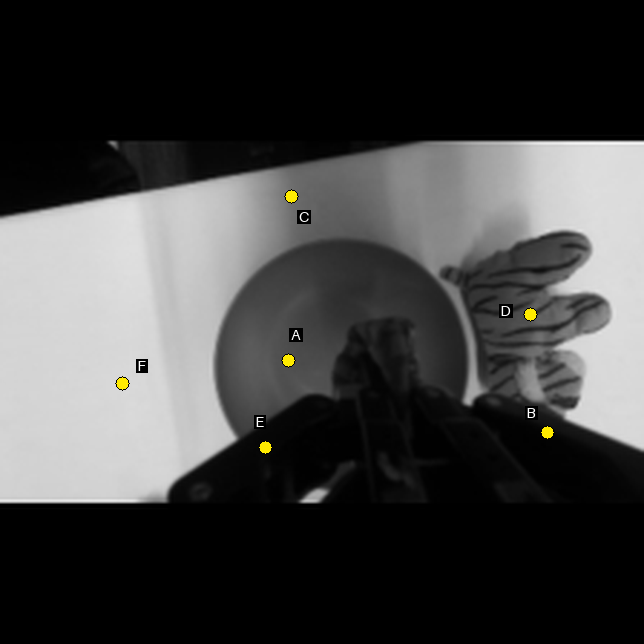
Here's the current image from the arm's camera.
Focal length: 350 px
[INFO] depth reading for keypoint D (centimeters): 23.9
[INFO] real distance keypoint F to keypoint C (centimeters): 21.6
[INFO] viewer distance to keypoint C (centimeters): 29.0
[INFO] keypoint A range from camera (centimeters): 29.3
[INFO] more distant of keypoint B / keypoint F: keypoint F
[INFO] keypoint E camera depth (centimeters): 9.4
